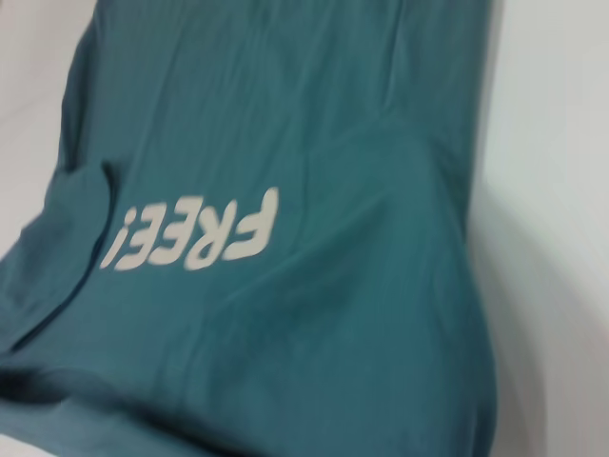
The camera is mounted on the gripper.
Operator: Find the distance between pixel 147,152 and the camera. Use mm. Reply in plain English.
Robot: That's 484 millimeters.
Operator: Find the distance between pixel 533,320 and the camera. Use mm. Reply in plain English.
Robot: That's 236 millimeters.
Operator: Find the distance between pixel 509,410 and the camera. Use mm. Reply in plain English.
Robot: That's 232 millimeters.
Operator: Find the distance between pixel 190,14 and the camera. Use mm. Reply in plain English.
Robot: That's 518 millimeters.
